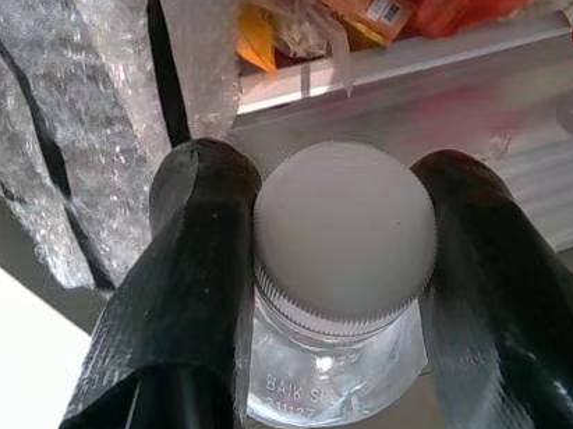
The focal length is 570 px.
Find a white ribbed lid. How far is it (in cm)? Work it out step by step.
Position in the image: (346, 230)
Endpoints: (345, 142), (345, 334)
Size in pixels = 334 − 142 = 192 px
Real size ≈ 2.9 cm
Depth = focal length × real size / size in pixels = 570 × 2.9 / 192 = 8.6 cm
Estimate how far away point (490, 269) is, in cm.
6.8
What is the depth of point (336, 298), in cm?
7.9
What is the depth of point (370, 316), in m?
0.08
